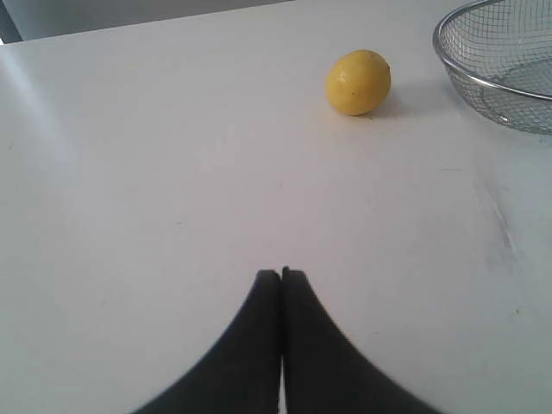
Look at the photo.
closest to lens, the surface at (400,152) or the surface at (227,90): The surface at (400,152)
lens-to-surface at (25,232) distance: 33 cm
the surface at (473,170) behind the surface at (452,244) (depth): 5 cm
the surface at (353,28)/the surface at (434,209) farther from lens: The surface at (353,28)
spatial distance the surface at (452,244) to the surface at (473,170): 8 cm
